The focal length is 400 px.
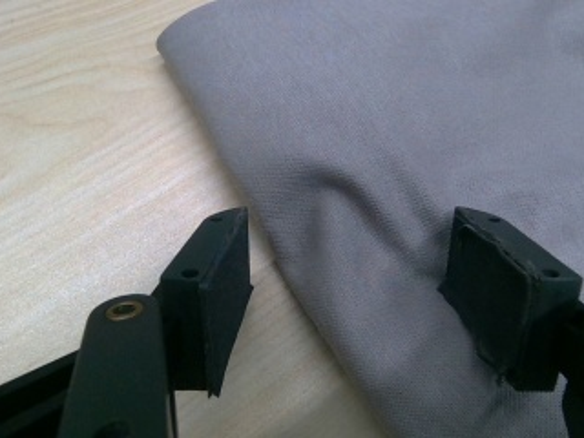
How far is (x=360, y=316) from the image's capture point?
0.089 metres

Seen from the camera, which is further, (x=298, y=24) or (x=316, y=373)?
(x=298, y=24)

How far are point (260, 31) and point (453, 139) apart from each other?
70 millimetres

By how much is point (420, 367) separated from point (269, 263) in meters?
0.042

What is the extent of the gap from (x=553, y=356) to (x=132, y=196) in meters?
0.115

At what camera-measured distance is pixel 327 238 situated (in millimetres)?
96

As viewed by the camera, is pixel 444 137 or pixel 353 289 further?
pixel 444 137

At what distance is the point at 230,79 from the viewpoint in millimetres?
117

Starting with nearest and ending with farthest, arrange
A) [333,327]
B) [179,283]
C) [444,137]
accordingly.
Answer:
[179,283] → [333,327] → [444,137]

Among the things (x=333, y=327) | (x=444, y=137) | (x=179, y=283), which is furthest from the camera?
(x=444, y=137)

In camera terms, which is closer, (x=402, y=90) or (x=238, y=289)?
(x=238, y=289)

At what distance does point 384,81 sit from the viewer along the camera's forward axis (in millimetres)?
125

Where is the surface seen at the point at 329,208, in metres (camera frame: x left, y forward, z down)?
(-0.009, 0.098, -0.002)

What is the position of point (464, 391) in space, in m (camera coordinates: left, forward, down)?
(-0.037, 0.083, 0.037)

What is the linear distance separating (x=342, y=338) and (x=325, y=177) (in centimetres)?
3.9

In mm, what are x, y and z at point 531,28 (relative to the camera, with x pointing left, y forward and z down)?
(-101, 159, -80)

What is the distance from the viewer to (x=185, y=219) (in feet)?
0.398

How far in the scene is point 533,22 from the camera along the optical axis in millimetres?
160

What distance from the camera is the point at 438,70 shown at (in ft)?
0.450

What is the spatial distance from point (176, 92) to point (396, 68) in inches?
3.04

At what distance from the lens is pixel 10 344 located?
0.103m

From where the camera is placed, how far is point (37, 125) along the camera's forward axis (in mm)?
133

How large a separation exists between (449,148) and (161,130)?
94 mm
